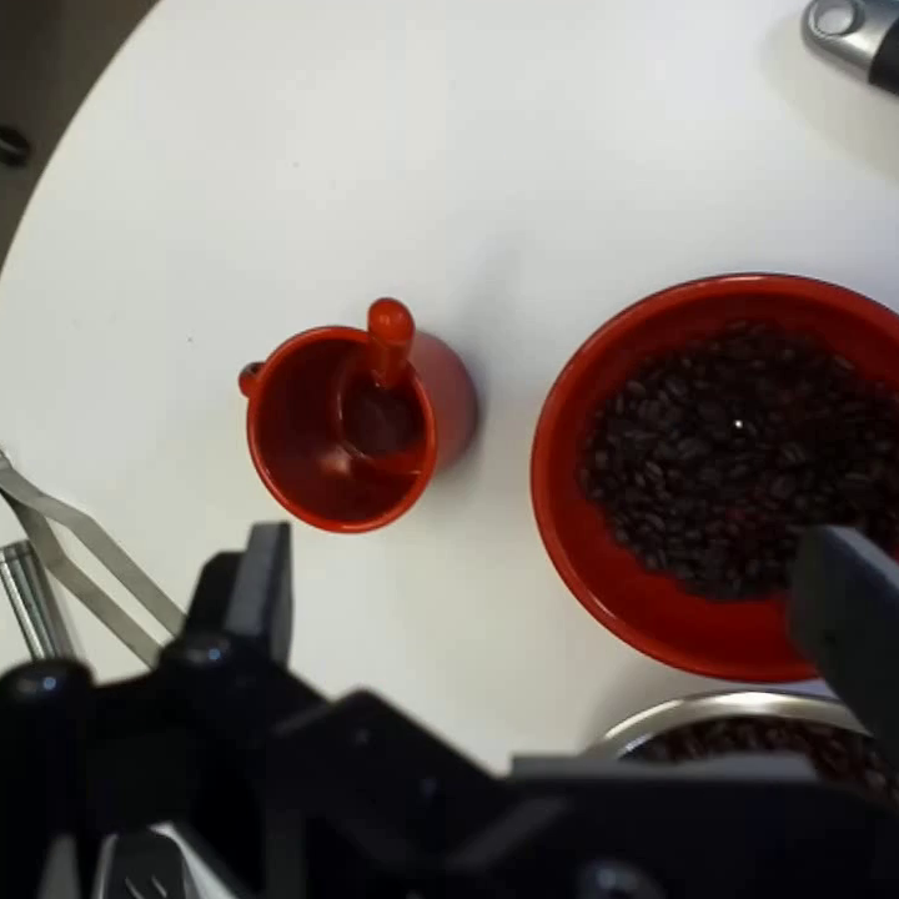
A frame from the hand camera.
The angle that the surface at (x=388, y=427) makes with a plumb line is 78 degrees.
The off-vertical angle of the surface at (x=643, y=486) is 84 degrees.
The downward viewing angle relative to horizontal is 67 degrees.
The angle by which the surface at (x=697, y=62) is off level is 0 degrees.
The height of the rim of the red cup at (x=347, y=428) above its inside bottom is 8.1 cm.
